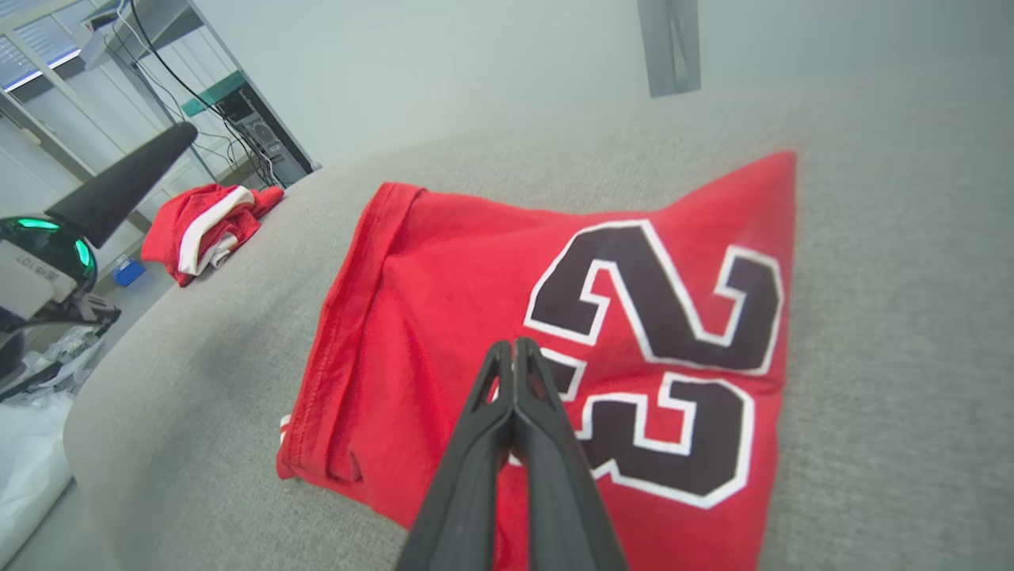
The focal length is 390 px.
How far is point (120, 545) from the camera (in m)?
0.223
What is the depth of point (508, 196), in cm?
27.8
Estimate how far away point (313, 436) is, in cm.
16.6
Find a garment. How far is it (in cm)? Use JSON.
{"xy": [646, 292], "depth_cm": 11.9}
